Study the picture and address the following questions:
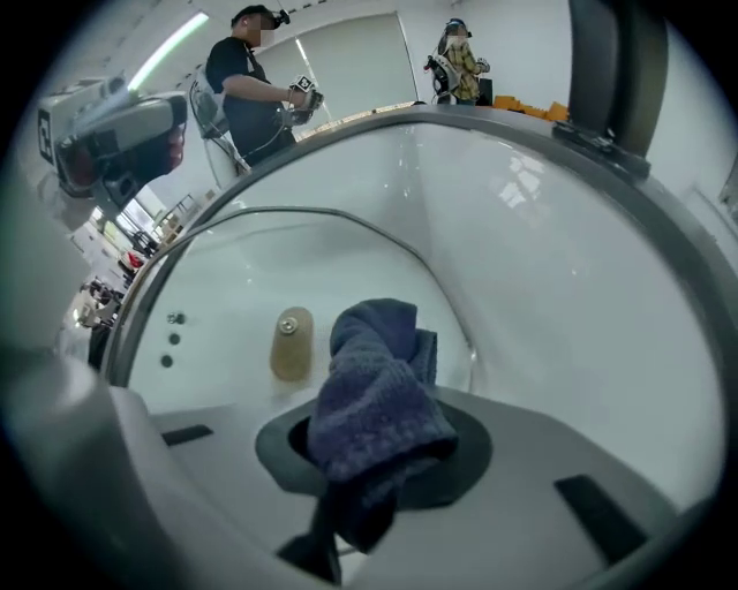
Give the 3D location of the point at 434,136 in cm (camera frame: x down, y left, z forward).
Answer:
(-16.3, -6.0, 13.8)

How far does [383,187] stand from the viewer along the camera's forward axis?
20.9 centimetres

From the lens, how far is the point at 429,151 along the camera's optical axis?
0.15m

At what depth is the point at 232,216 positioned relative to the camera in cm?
18.8

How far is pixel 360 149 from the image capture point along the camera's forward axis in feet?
0.63

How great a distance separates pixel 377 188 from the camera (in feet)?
0.69

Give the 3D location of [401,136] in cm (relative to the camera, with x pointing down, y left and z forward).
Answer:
(-19.8, -3.2, 17.4)

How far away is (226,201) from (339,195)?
0.17m

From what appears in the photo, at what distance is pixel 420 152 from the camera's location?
16.3cm

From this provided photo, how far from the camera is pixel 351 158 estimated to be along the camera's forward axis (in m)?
0.20

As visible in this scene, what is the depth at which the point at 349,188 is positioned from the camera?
8.33 inches

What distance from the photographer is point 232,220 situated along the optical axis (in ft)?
0.62

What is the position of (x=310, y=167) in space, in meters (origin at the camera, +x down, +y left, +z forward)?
(-0.171, 0.089, 0.198)
